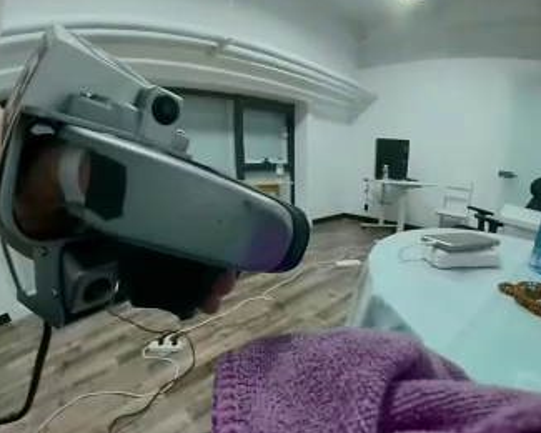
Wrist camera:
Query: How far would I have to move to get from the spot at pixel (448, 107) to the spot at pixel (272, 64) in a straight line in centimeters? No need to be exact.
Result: ~233 cm
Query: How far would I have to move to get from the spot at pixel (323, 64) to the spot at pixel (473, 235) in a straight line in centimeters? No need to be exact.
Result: ~392 cm
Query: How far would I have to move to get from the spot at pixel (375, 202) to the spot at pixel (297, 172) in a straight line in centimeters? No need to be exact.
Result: ~131 cm
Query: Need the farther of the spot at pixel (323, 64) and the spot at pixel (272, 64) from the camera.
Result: the spot at pixel (323, 64)
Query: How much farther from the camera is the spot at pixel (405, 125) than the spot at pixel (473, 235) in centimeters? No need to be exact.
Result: ~307 cm
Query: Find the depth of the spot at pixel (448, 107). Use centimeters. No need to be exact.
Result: ~294 cm
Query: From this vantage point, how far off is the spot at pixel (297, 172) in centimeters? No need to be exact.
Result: ~404 cm
